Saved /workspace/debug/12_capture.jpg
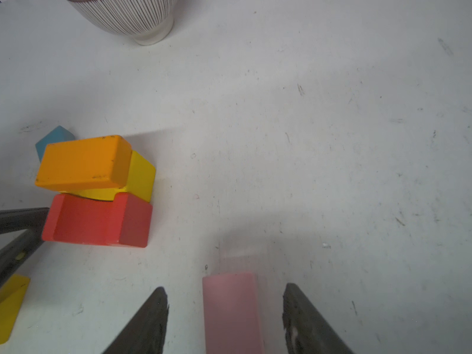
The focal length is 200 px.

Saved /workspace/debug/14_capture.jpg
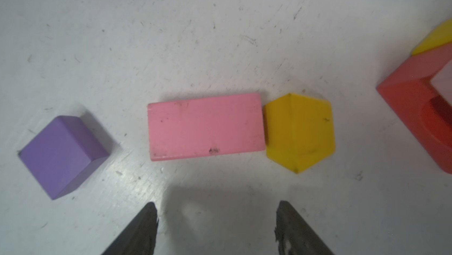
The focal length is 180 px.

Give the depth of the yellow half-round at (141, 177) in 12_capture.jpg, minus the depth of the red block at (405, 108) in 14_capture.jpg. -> 45 mm
